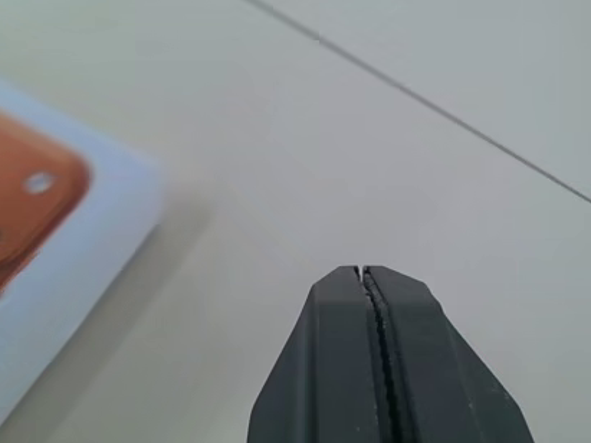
**Question:** The surface at 308,325 and the surface at 86,347: which of them is farther from the lens?
**Answer:** The surface at 86,347.

**Question:** What's the straight distance from the surface at 387,69 over to the surface at 308,325 in inches?
**Answer:** 7.8 inches.

**Question:** Depth comparison between the surface at 40,154 and the surface at 203,281: which is farther?
**Answer:** The surface at 203,281.

**Question:** The surface at 279,400 is how far from the camera in inches?
**Answer:** 2.6 inches.

**Question:** Is the surface at 406,399 nearer to the camera than the surface at 387,69, or the other way round?
**Answer:** The surface at 406,399.

**Question:** how far the surface at 40,154 from the surface at 86,347
Measure in inches.
**Answer:** 2.2 inches.

**Question:** How long would a straight line from the surface at 406,399 to the surface at 279,400 be in inches?
**Answer:** 0.6 inches.

